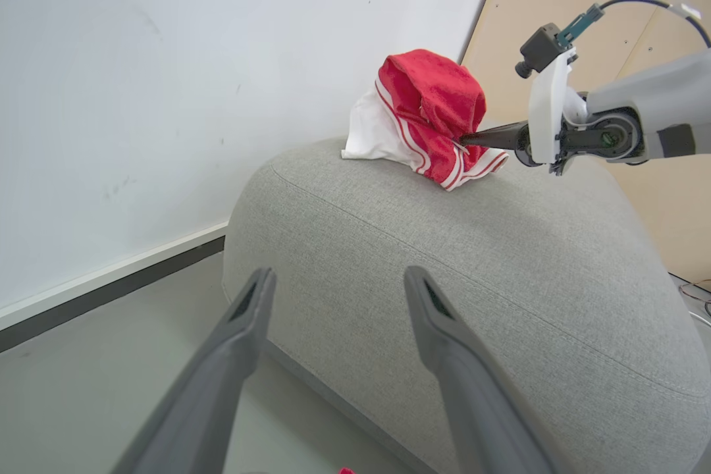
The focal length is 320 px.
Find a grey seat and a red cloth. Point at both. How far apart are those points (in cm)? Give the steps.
Grey seat: at (532, 245), depth ≈ 32.6 cm
Red cloth: at (429, 89), depth ≈ 34.3 cm
Difference in the image plane ≈ 19.6 cm
Depth difference = 34.3 − 32.6 = 1.7 cm
Total distance = √(difference in the image plane² + depth difference²) = √(19.6² + 1.7²) = 19.7 cm
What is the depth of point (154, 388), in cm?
46.7
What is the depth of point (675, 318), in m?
0.295
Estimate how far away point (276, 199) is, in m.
0.381
